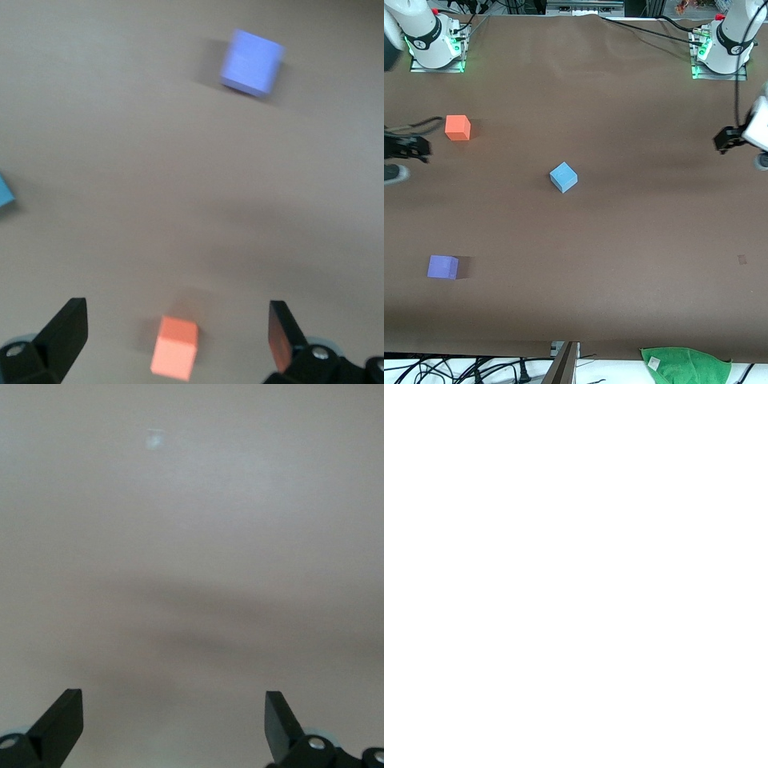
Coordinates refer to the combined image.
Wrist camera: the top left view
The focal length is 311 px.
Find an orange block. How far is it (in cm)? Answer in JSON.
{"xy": [175, 357], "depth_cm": 49.0}
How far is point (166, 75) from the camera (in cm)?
45.6
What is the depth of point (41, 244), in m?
0.510
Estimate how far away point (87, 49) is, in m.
0.448
